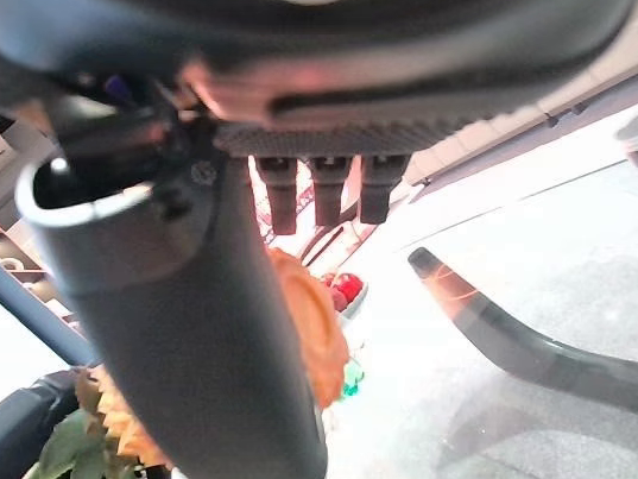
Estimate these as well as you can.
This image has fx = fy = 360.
<question>From where the camera stands, is pixel x=164, y=379 or pixel x=35, y=63 closer?</question>
<answer>The closer one is pixel x=35, y=63.</answer>
<question>Could you check which is nearer to the camera, pixel x=316, y=384 or pixel x=6, y=440?</question>
<answer>I'd say pixel x=316, y=384.</answer>
<question>Guess how far pixel x=153, y=417 is from the lens. [mm]</question>
<answer>71 mm.</answer>
